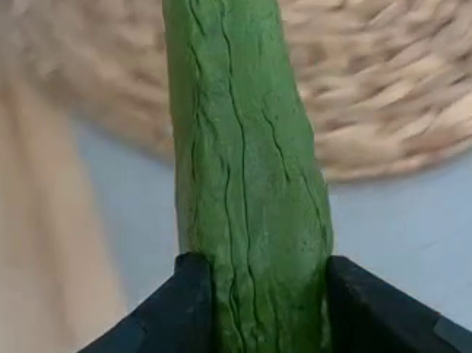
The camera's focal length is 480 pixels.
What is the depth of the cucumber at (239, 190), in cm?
11.0
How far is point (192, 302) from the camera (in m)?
0.079
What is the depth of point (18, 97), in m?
0.249
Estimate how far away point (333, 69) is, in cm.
25.7
